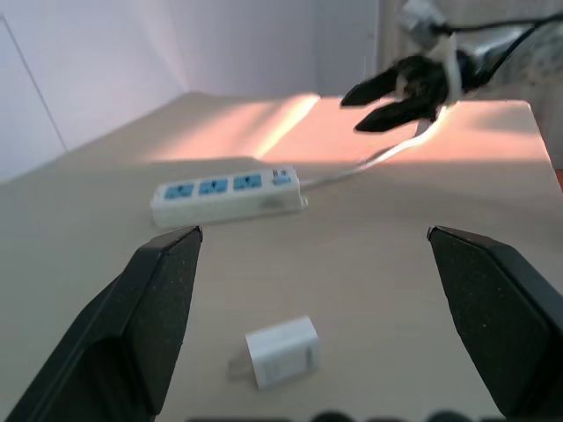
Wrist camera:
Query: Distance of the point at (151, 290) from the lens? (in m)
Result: Around 0.068m.
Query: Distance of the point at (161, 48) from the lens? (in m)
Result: Around 0.879m.
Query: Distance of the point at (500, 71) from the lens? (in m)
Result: Around 0.366m.
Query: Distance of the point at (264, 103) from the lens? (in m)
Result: Around 0.827m.
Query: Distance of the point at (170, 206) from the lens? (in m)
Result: Around 0.420m.
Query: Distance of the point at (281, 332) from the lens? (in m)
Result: Around 0.242m.
